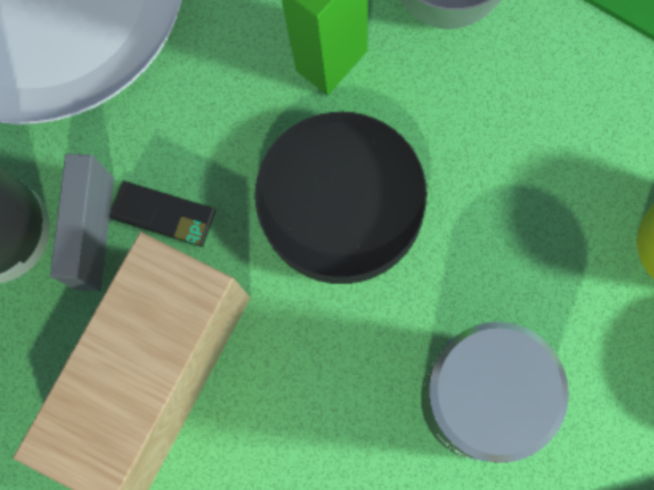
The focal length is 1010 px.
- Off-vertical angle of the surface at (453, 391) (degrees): 90
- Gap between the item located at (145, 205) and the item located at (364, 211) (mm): 28
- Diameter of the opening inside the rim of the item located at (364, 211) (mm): 108
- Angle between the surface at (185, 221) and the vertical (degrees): 90
